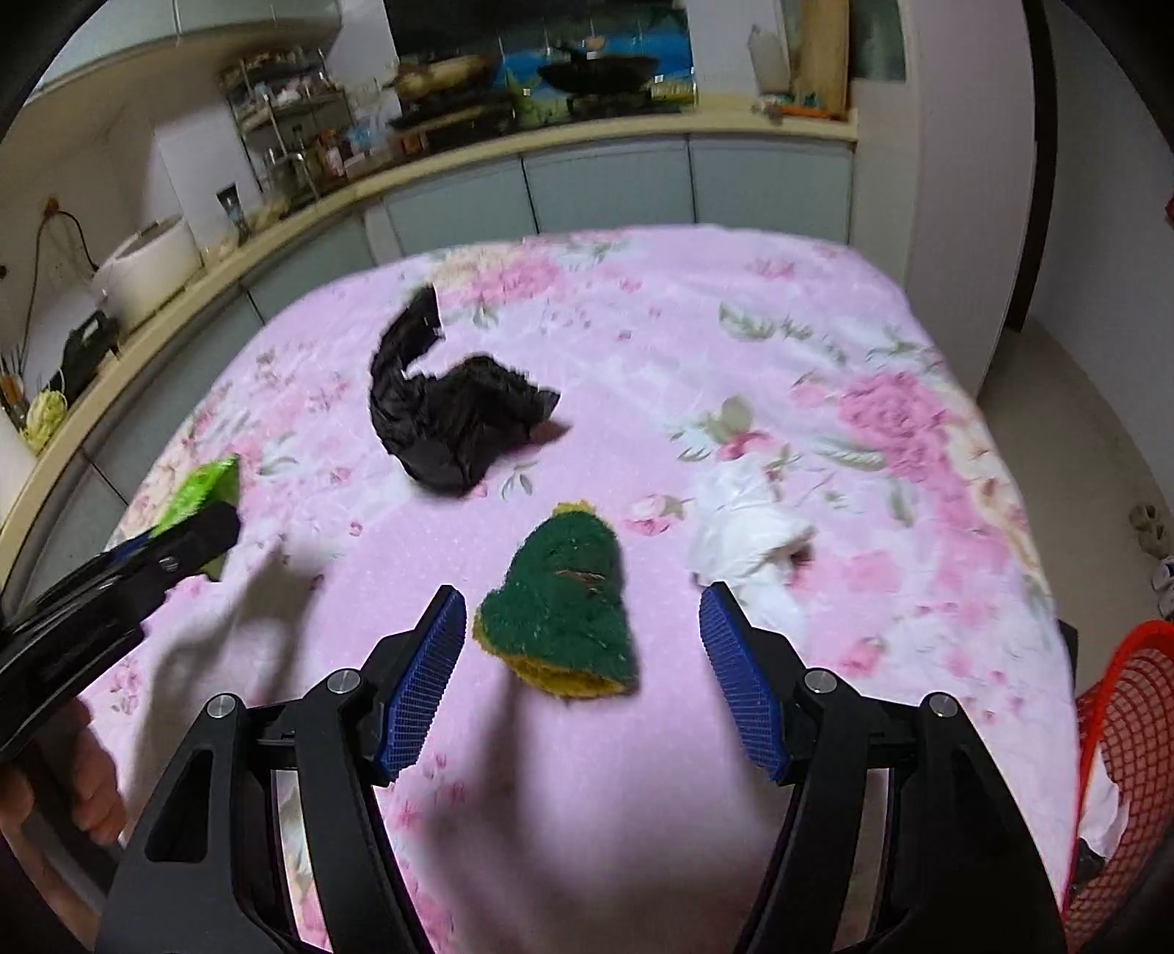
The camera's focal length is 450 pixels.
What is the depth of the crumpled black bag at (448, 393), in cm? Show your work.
Actual size ~ 5.8 cm
Opposite edges: (394, 457), (483, 353)
Size in the image = sqrt((483 - 394)**2 + (457 - 353)**2) = 137 px
Distance = focal length * actual size / size in the image = 450 * 5.8 / 137 = 19.1 cm
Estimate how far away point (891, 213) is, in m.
0.60
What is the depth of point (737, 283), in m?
0.28
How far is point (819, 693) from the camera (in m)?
0.07
